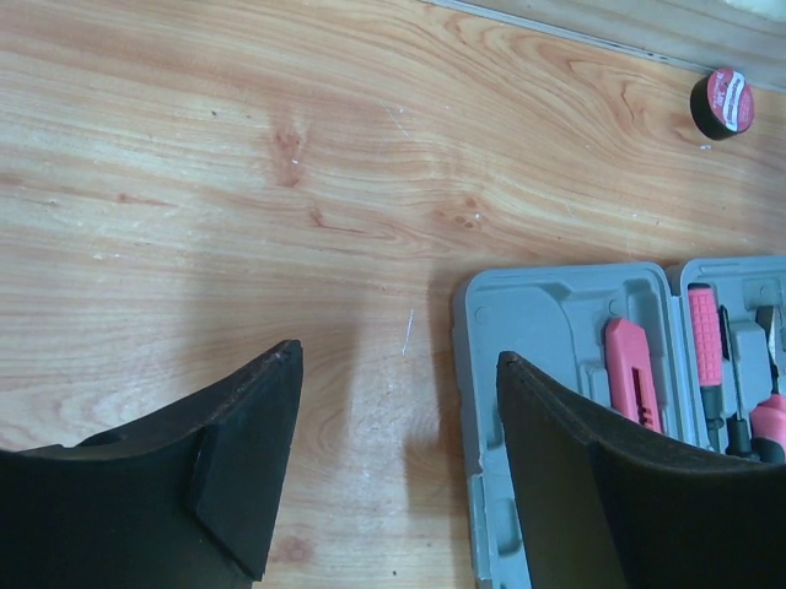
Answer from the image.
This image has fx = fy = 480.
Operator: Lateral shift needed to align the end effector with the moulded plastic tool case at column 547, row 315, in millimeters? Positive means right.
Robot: 74
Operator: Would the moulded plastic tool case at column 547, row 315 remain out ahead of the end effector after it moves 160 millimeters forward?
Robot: No.
